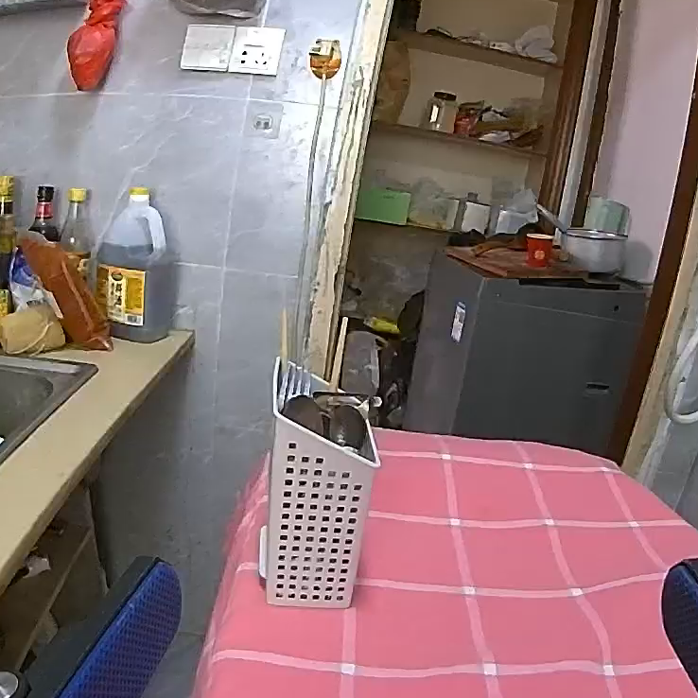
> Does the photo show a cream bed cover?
No.
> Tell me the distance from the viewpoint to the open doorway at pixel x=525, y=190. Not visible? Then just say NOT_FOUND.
2106 mm.
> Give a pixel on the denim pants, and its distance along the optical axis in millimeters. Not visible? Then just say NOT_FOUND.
NOT_FOUND
